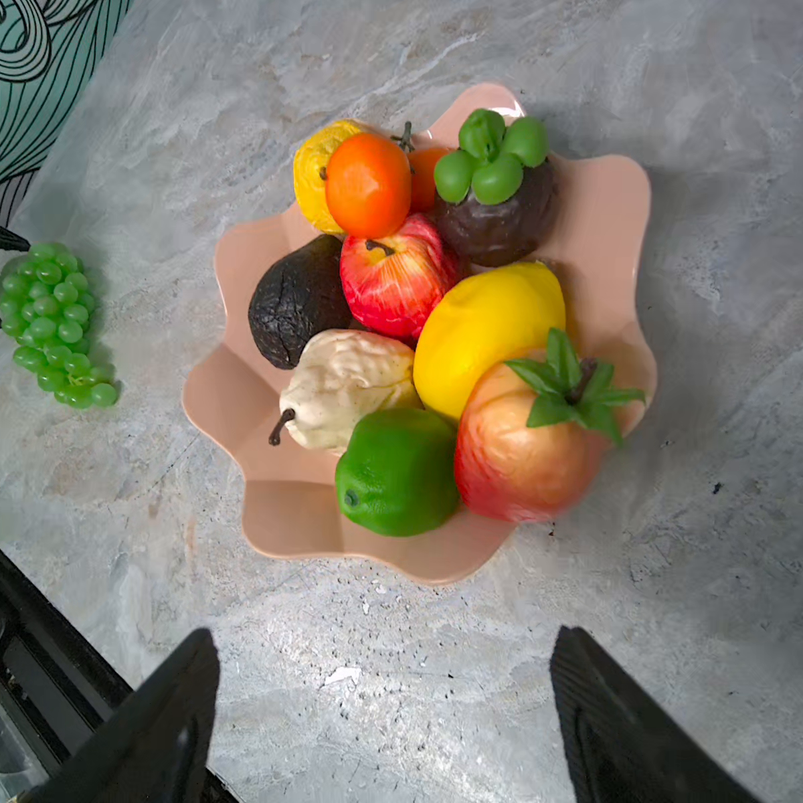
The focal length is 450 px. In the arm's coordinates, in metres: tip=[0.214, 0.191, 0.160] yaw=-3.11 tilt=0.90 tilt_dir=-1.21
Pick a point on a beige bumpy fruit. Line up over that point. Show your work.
Beige bumpy fruit: at (348, 389)
Where the gripper would land: (494, 608)
Gap right in the picture ≈ -0.046 m
Gap up in the picture ≈ 0.091 m
Picture right, in the arm's axes = (cos(yaw), sin(yaw)) = (cos(-3.11), sin(-3.11)) = (-1.000, -0.032)
Picture up, in the arm's axes = (-sin(yaw), cos(yaw)) = (0.032, -1.000)
Move = gap right · picture right + gap up · picture up = -0.046 · (-1.000, -0.032) + 0.091 · (0.032, -1.000) = (0.049, -0.090) m
Target = tip + move = (0.214, 0.191) + (0.049, -0.090) = (0.263, 0.101) m
Length of the move = √(0.049² + (-0.090)²) = 0.102 m
Lined up to begin with (within 0.02 m)? 0.102 ≥ 0.02, so no
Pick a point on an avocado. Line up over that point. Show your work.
Avocado: at (295, 301)
Where the gripper would land: (494, 608)
Gap right in the picture ≈ -0.080 m
Gap up in the picture ≈ 0.145 m
Picture right, in the arm's axes = (cos(yaw), sin(yaw)) = (cos(-3.11), sin(-3.11)) = (-1.000, -0.032)
Picture up, in the arm's axes = (-sin(yaw), cos(yaw)) = (0.032, -1.000)
Move = gap right · picture right + gap up · picture up = -0.080 · (-1.000, -0.032) + 0.145 · (0.032, -1.000) = (0.085, -0.142) m
Target = tip + move = (0.214, 0.191) + (0.085, -0.142) = (0.299, 0.049) m
Length of the move = √(0.085² + (-0.142)²) = 0.165 m
Lined up to begin with (within 0.02 m)? 0.165 ≥ 0.02, so no
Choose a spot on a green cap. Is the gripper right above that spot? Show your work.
Green cap: at (494, 201)
Where the gripper would land: (494, 608)
Gap right in the picture ≈ 0.029 m
Gap up in the picture ≈ 0.156 m
Picture right, in the arm's axes = (cos(yaw), sin(yaw)) = (cos(-3.11), sin(-3.11)) = (-1.000, -0.032)
Picture up, in the arm's axes = (-sin(yaw), cos(yaw)) = (0.032, -1.000)
Move = gap right · picture right + gap up · picture up = 0.029 · (-1.000, -0.032) + 0.156 · (0.032, -1.000) = (-0.024, -0.157) m
Target = tip + move = (0.214, 0.191) + (-0.024, -0.157) = (0.190, 0.034) m
Length of the move = √((-0.024)² + (-0.157)²) = 0.159 m
Lined up (within 0.02 m)? 0.159 ≥ 0.02, so no
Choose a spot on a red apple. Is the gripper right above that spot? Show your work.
Red apple: at (391, 286)
Where the gripper would land: (494, 608)
Gap right in the picture ≈ -0.027 m
Gap up in the picture ≈ 0.142 m
Picture right, in the arm's axes = (cos(yaw), sin(yaw)) = (cos(-3.11), sin(-3.11)) = (-1.000, -0.032)
Picture up, in the arm's axes = (-sin(yaw), cos(yaw)) = (0.032, -1.000)
Move = gap right · picture right + gap up · picture up = -0.027 · (-1.000, -0.032) + 0.142 · (0.032, -1.000) = (0.032, -0.141) m
Target = tip + move = (0.214, 0.191) + (0.032, -0.141) = (0.246, 0.050) m
Length of the move = √(0.032² + (-0.141)²) = 0.145 m
Lined up (within 0.02 m)? 0.145 ≥ 0.02, so no
